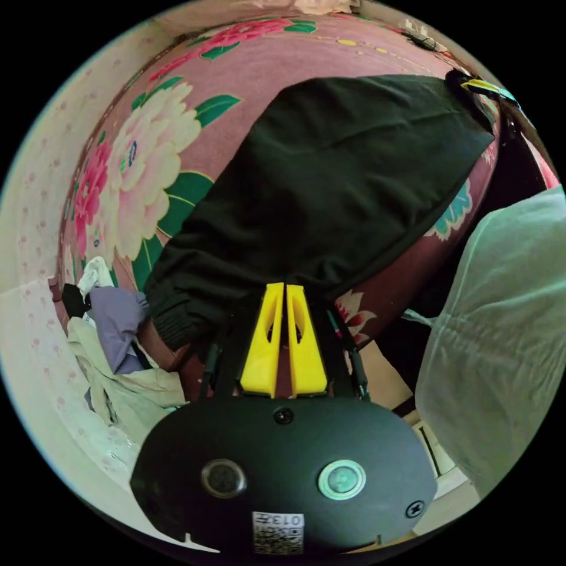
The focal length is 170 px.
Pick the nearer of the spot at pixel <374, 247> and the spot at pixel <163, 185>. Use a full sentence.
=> Between the spot at pixel <374, 247> and the spot at pixel <163, 185>, the one that comes first in depth is the spot at pixel <374, 247>.
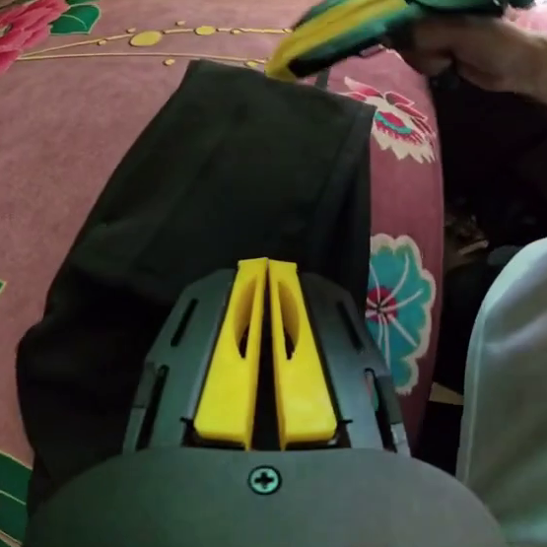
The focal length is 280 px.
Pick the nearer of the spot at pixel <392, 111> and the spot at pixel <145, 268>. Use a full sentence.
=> Between the spot at pixel <392, 111> and the spot at pixel <145, 268>, the one that comes first in depth is the spot at pixel <145, 268>.
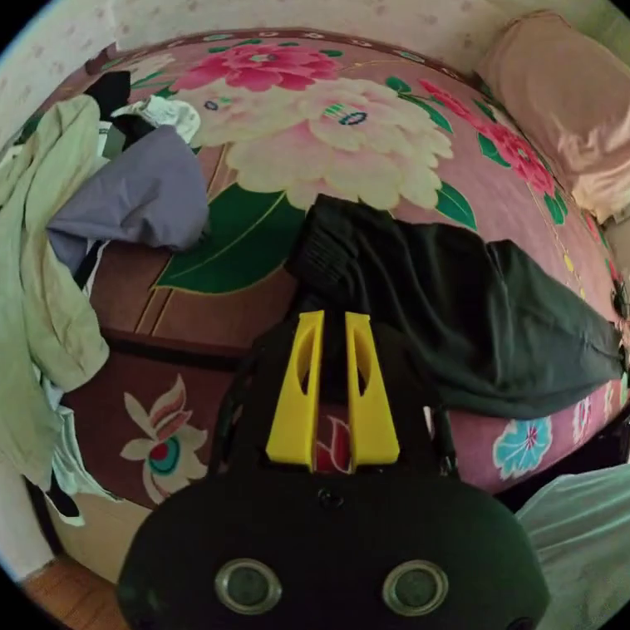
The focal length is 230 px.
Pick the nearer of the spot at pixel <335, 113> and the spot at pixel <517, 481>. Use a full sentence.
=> Between the spot at pixel <335, 113> and the spot at pixel <517, 481>, the one that comes first in depth is the spot at pixel <517, 481>.
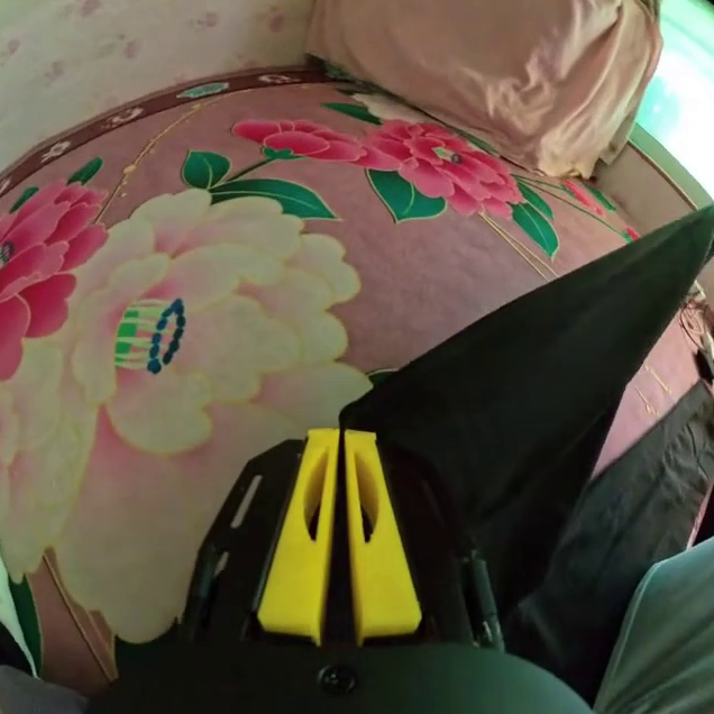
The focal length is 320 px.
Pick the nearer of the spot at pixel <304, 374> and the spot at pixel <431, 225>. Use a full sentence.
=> Between the spot at pixel <304, 374> and the spot at pixel <431, 225>, the one that comes first in depth is the spot at pixel <304, 374>.
